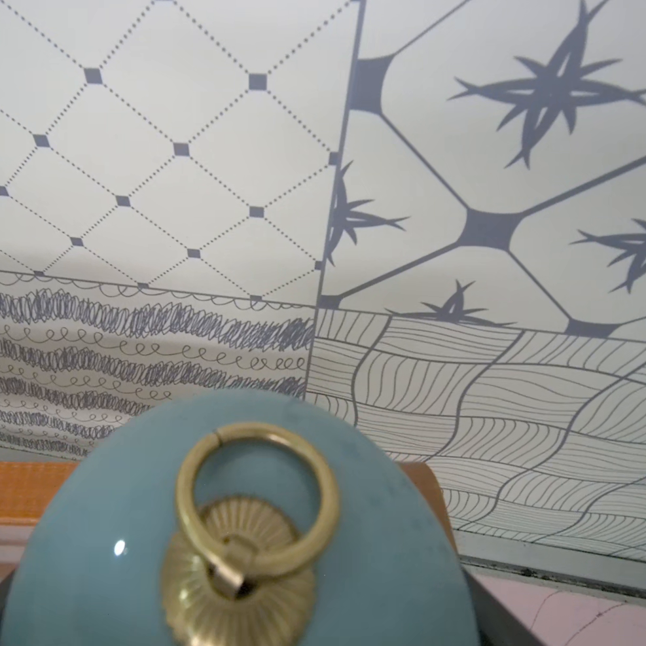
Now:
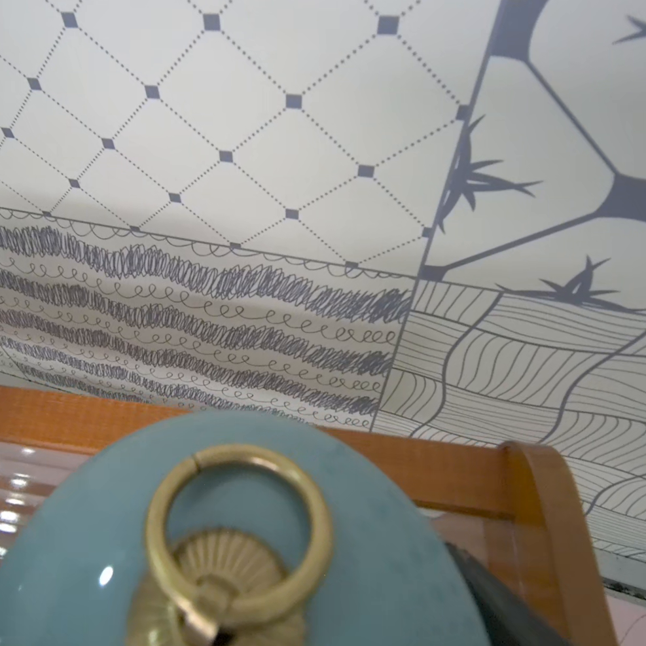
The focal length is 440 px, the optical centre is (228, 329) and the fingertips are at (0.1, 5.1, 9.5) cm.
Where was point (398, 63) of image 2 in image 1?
[272, 115]
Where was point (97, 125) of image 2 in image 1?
out of view
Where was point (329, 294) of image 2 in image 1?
[239, 326]
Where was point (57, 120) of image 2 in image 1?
out of view
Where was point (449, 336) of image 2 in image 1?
[353, 358]
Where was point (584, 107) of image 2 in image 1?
[433, 152]
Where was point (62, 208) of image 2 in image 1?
out of view
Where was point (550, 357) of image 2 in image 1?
[440, 370]
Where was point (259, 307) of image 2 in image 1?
[174, 343]
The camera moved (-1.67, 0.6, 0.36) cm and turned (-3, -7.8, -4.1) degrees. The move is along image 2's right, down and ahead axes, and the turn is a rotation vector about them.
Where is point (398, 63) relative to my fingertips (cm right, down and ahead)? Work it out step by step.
In image 1: (272, 115)
Lens distortion: small
With the camera's turn undone = (272, 115) rotated by (3, 7.8, 4.1) degrees = (353, 86)
Shift in x = 353 - 398 = -45 px
Pixels from centre = 353 - 228 = 125 px
Depth = (focal length · move right - pixels from centre · move ahead) / shift = (440 · (-1.67) - 125 · 0.36) / (-45) = (-734.8 - 45) / (-45) = -779.8 / (-45) = 17.3 cm
Right of the camera ≈ 6.7 cm
Down from the camera ≈ -9.7 cm
From the fingertips = (right, down, depth) - fingertips = (6.7, -9.7, 17.3) - (0.1, 5.1, 9.5) = (6.6, -14.8, 7.8) cm
If I closed now, would that point be between the fingertips? no
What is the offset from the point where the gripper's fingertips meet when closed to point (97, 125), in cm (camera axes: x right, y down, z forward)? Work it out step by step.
In image 1: out of view, so can't triangulate
Depth ≈ 23.2 cm
Right of the camera ≈ -6.9 cm
Down from the camera ≈ -10.0 cm
From the fingertips = (right, down, depth) - fingertips = (-6.9, -10.0, 23.2) - (0.1, 5.1, 9.5) = (-7.0, -15.1, 13.7) cm
If I closed now, would that point be between the fingertips? no
